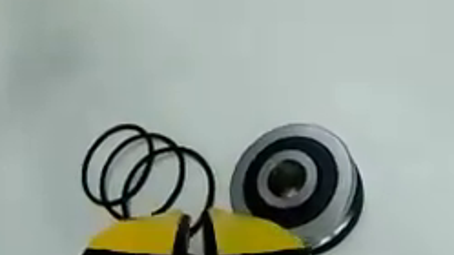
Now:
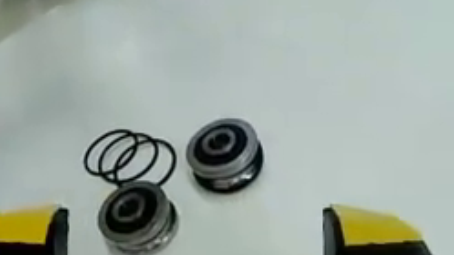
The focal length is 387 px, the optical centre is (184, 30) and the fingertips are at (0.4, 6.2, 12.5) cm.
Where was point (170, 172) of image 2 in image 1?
[206, 210]
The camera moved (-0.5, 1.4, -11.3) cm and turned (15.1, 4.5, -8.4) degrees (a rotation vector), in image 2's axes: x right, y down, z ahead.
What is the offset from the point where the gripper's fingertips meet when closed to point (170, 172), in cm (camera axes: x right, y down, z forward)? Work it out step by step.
Match in image 1: (206, 210)
Lens distortion: significant, but it mostly cancels in the depth
With the camera's turn undone = (206, 210) rotated by (-15.1, -4.5, 8.4) degrees = (137, 355)
Parallax in y = 355 - 172 = 183 px
Pixels from centre = 355 - 30 = 325 px
Depth = (focal length * move down - pixels from centre * move ahead) / parallax = (387 * 1.4 - 325 * (-11.3)) / 183 = (541.8 - (-3672.5)) / 183 = 4214.3 / 183 = 23.0 cm
Right of the camera ≈ -0.8 cm
Down from the camera ≈ 8.8 cm
From the fingertips = (right, down, depth) - fingertips = (-0.8, 8.8, 23.0) - (0.4, 6.2, 12.5) = (-1.2, 2.6, 10.5) cm
Between the fingers? no
